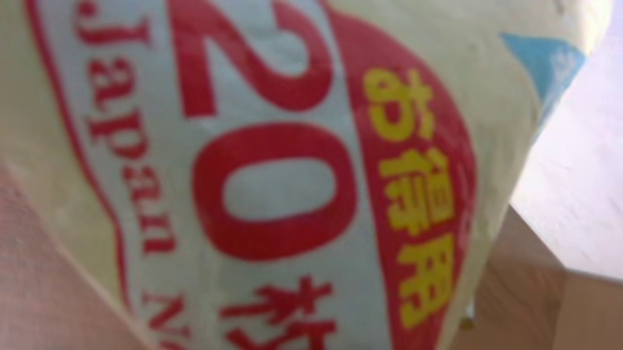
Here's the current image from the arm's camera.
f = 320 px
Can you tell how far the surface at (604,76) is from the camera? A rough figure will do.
approx. 192mm
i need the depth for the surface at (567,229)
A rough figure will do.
approx. 440mm
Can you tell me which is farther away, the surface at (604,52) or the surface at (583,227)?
the surface at (583,227)
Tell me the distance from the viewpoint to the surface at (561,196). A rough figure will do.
approx. 359mm
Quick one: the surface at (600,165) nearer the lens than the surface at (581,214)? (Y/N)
Y
